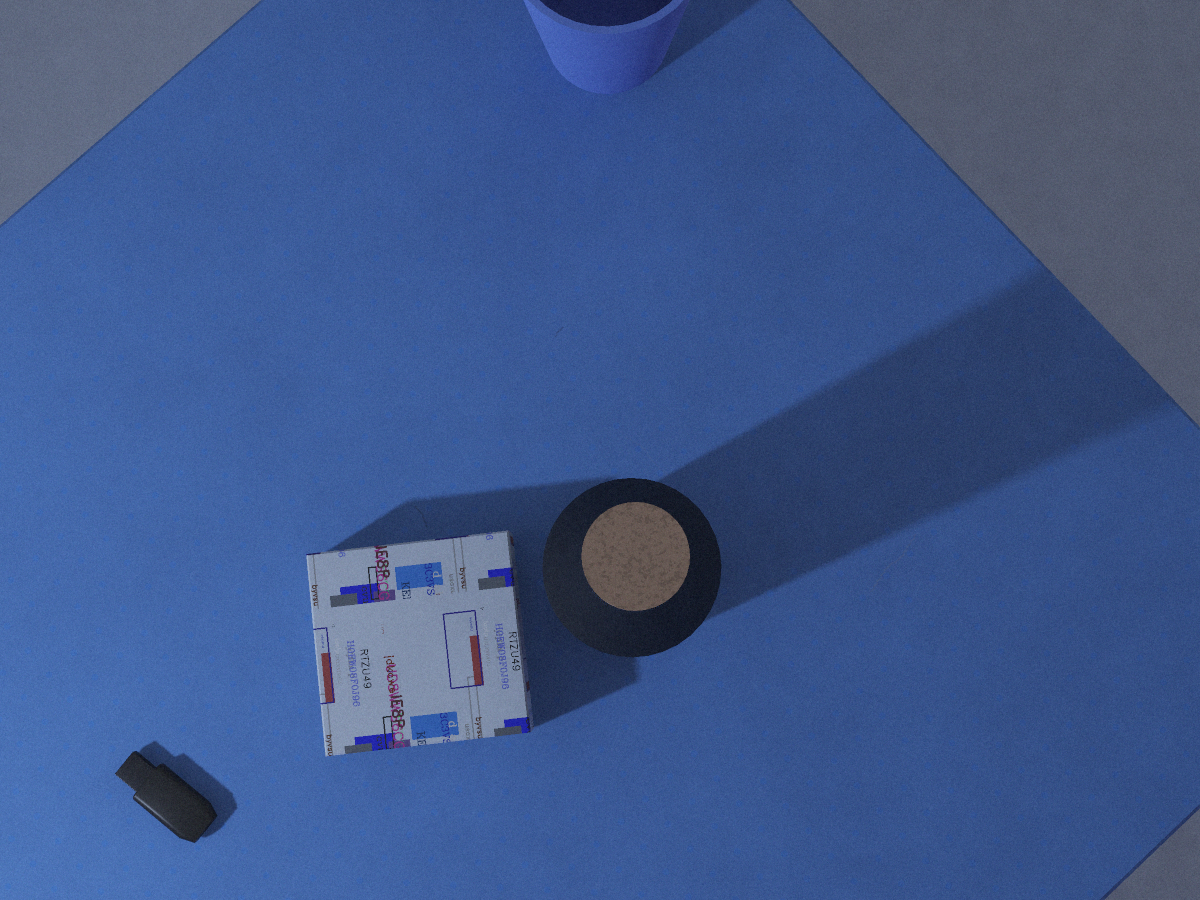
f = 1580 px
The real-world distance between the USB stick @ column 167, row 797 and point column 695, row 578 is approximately 27.6 cm.
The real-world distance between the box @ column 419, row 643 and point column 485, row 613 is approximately 2.9 cm.
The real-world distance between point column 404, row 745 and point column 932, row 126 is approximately 110.9 cm.
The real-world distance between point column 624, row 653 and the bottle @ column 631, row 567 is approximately 9.3 cm.
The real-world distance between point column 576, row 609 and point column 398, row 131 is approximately 27.3 cm.
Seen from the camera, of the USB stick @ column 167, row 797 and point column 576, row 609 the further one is the USB stick @ column 167, row 797.
